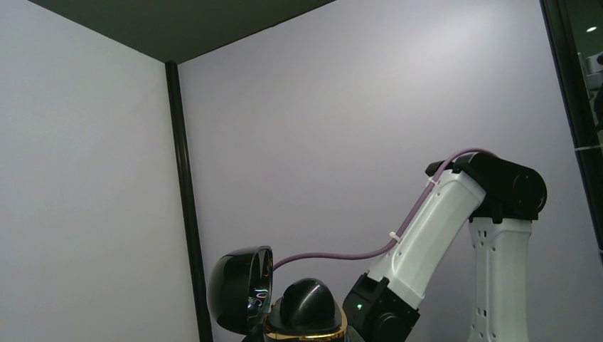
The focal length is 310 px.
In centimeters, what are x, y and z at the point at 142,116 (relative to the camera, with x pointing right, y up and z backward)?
(-47.1, 16.6, -89.7)

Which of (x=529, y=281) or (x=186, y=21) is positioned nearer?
(x=529, y=281)

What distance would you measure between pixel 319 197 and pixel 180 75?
64.1 cm

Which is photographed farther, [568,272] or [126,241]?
[126,241]

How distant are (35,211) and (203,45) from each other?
2.153 ft

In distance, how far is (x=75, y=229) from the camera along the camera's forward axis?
2.188 feet

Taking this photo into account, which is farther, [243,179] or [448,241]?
[243,179]

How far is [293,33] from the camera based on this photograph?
89.1 centimetres

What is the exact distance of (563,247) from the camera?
63.6 centimetres

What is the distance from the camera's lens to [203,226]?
983 millimetres

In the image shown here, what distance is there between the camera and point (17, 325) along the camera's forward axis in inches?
21.46

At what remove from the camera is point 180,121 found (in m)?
1.014

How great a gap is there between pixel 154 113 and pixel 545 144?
3.356 ft

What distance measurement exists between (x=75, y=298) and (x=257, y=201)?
47.3 cm

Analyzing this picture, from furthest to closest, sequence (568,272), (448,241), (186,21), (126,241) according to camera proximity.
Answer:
(186,21), (126,241), (568,272), (448,241)

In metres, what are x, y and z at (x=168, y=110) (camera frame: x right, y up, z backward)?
(-0.442, 0.203, -1.002)

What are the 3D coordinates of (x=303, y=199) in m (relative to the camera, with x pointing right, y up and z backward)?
(0.000, -0.071, -0.858)

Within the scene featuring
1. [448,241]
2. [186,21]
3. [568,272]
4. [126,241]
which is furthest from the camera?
[186,21]

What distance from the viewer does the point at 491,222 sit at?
0.401 metres

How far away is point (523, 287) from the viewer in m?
0.389

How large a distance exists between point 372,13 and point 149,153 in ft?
2.394

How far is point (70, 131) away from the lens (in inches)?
27.39

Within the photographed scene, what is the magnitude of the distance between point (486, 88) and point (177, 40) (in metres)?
0.874
